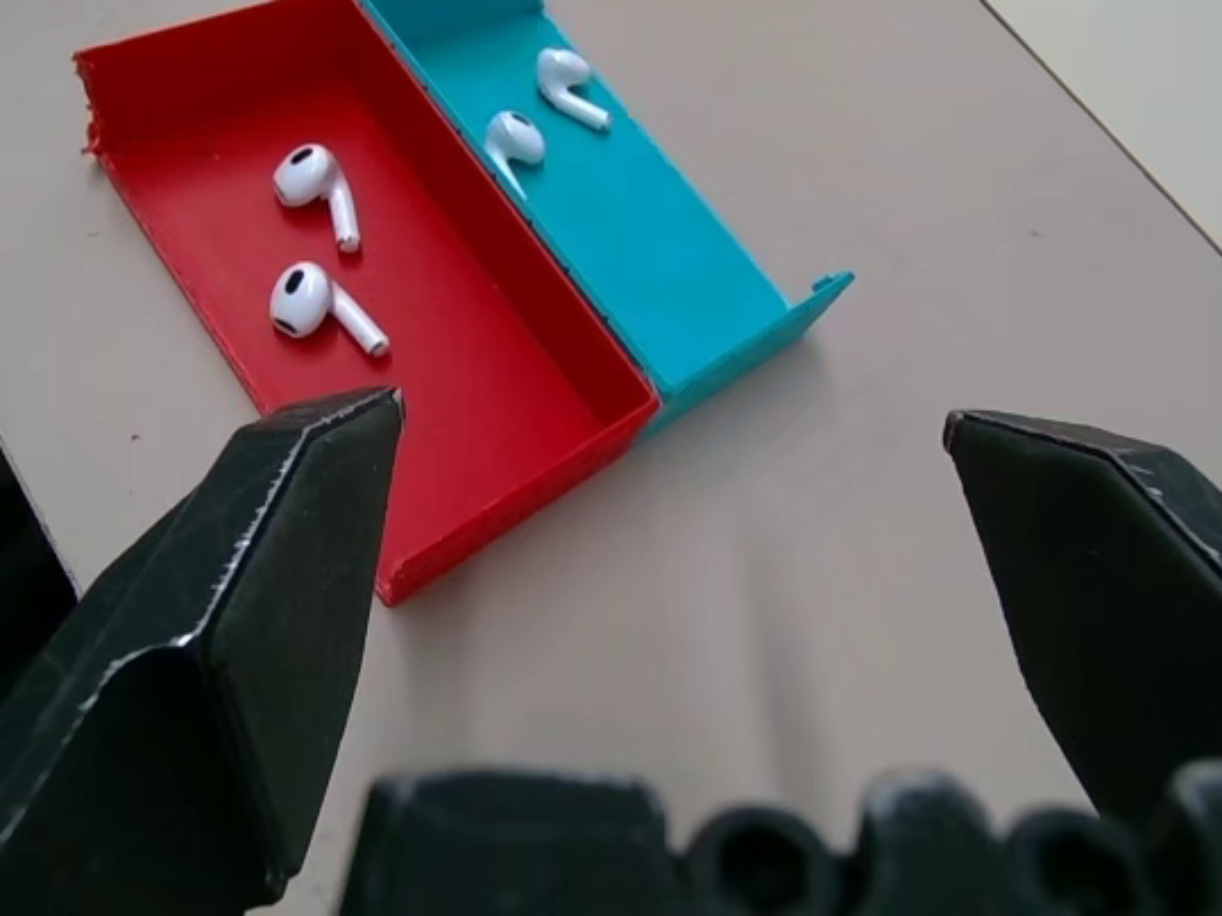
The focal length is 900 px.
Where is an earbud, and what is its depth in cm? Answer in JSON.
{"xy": [307, 177], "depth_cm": 23.6}
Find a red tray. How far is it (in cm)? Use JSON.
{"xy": [524, 395], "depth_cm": 23.6}
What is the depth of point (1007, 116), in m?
0.355
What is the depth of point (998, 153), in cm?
34.4
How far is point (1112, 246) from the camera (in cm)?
33.7
